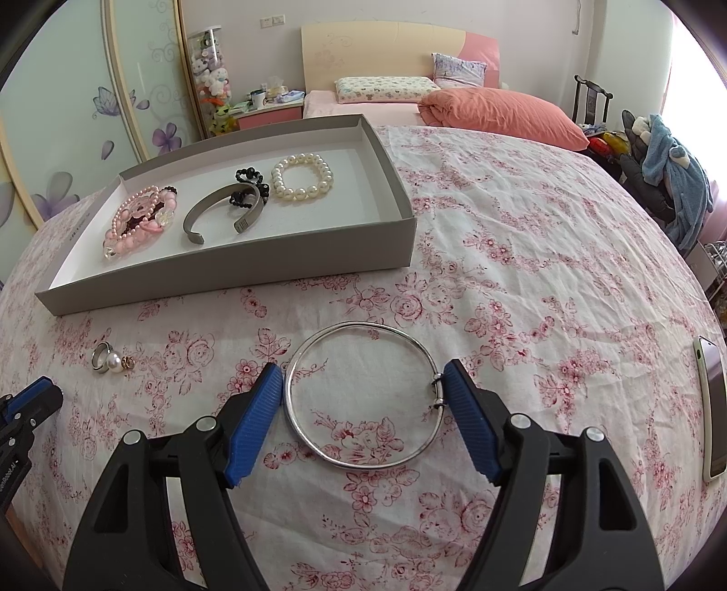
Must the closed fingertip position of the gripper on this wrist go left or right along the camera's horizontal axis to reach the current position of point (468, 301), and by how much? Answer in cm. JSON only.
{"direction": "right", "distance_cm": 5.7}

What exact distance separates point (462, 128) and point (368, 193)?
92.8 cm

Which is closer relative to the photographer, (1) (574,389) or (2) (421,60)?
(1) (574,389)

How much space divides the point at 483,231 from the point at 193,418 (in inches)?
8.38

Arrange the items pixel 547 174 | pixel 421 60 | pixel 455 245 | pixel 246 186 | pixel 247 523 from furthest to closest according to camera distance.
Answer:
pixel 421 60 > pixel 547 174 > pixel 246 186 > pixel 455 245 > pixel 247 523

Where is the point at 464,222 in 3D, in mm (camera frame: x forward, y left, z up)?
(190, -74, 53)

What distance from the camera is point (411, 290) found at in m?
0.153

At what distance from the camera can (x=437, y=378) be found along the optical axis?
12.0 cm

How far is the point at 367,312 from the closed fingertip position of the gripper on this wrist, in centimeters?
3.2

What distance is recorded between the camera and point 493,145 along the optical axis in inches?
11.85

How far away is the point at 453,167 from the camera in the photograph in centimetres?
24.5

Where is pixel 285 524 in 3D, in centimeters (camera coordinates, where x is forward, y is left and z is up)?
(8.1, 3.1, -9.2)

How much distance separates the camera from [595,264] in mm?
167

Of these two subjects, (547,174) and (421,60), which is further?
(421,60)

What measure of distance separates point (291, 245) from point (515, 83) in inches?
106.95

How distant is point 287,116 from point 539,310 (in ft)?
6.251

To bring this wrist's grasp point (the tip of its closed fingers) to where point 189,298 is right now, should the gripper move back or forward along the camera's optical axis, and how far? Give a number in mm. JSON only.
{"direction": "forward", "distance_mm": 21}

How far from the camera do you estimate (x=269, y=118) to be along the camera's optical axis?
4.954 ft

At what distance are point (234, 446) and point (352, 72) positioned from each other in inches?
85.84

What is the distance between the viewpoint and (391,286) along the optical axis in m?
0.155

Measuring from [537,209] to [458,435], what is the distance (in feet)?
0.680

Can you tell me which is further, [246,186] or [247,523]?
[246,186]

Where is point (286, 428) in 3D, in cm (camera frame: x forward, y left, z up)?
(10.8, 3.3, -5.7)

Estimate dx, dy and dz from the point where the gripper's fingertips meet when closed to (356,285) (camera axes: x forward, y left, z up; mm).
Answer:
(26, 5, 42)

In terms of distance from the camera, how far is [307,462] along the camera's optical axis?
0.099 m

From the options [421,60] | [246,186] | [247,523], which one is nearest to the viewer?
[247,523]

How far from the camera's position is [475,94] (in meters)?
0.867
